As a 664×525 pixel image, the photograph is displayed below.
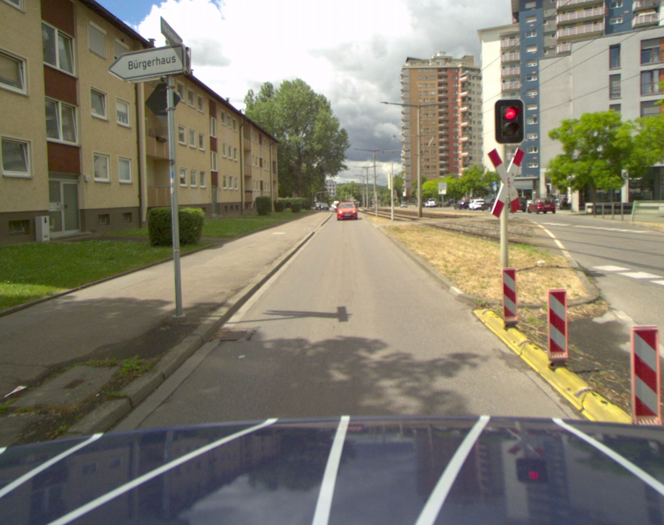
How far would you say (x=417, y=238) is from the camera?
53.9ft

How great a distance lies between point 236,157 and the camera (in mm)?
38953

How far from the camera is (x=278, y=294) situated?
7929 mm

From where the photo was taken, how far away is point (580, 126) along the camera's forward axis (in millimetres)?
28694

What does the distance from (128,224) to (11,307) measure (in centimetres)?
1509

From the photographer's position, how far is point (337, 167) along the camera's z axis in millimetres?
70886

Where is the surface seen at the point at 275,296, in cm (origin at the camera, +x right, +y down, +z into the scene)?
(-102, 58, 773)

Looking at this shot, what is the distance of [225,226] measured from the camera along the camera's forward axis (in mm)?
22830

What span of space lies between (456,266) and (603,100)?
38.5m

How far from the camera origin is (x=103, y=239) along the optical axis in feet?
53.8

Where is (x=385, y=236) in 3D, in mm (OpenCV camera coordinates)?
(2312, -1153, 17626)

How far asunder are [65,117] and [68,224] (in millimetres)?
4386

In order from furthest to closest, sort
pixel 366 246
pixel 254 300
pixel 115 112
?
pixel 115 112
pixel 366 246
pixel 254 300

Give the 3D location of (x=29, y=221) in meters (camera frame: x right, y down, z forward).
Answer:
(-10.18, -1.44, 14.24)

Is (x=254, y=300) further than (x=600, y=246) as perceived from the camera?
No

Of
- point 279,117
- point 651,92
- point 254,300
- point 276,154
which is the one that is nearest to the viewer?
point 254,300

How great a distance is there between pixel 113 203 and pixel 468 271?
16.6 m

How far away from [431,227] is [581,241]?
31.4 ft

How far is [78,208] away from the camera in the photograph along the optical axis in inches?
664

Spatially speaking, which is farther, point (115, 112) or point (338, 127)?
point (338, 127)

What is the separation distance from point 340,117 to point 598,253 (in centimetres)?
6426

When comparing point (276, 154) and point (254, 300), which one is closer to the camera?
point (254, 300)

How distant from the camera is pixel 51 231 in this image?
1551 cm
